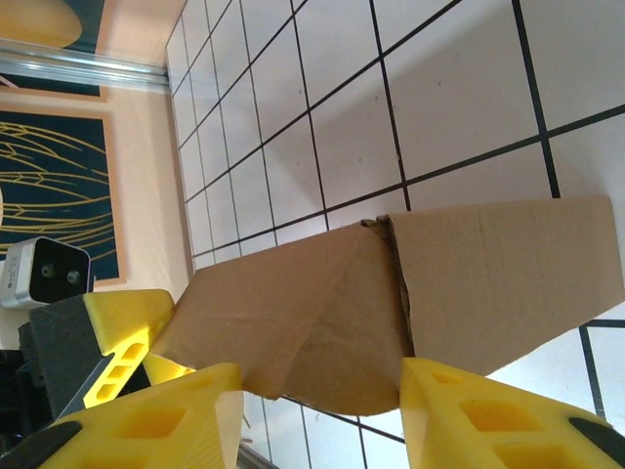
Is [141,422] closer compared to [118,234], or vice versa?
[141,422]

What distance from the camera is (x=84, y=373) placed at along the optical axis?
170 millimetres

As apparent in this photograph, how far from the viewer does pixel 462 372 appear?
8.0 centimetres

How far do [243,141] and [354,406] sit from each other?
0.444m

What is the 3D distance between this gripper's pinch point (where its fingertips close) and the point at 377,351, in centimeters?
1.7

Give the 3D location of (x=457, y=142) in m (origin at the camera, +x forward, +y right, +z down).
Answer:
(0.248, 0.094, -0.062)

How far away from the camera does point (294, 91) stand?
392mm

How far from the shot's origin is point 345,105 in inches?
13.08

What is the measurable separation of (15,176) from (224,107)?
407 millimetres

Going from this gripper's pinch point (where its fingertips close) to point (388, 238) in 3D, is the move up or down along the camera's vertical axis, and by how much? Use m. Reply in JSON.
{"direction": "up", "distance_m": 0.034}

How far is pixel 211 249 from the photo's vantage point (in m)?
0.620

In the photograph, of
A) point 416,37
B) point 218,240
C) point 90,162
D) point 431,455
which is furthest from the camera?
point 90,162

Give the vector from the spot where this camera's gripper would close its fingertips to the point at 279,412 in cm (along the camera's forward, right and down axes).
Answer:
(38.4, -4.2, 18.2)

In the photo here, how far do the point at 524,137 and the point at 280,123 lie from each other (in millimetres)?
264

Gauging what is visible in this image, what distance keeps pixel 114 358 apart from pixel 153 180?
0.667 metres

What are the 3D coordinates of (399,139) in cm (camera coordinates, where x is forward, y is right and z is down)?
(28.7, 6.5, -7.4)

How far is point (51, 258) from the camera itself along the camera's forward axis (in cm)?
24.4

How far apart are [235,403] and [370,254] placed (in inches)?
1.99

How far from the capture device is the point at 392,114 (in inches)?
11.46

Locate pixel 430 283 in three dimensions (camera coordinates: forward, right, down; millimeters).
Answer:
(111, 34, 13)

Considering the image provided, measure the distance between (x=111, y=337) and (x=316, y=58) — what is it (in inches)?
11.70

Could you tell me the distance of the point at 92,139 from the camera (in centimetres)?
72.4

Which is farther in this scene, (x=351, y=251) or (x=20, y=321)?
(x=20, y=321)

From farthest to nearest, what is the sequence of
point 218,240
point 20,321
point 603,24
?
point 218,240
point 20,321
point 603,24

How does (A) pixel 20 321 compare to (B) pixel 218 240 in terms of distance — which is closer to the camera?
(A) pixel 20 321

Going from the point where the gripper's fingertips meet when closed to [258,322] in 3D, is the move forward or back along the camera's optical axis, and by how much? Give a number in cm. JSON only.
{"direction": "forward", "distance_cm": 2.6}

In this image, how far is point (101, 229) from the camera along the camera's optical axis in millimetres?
712
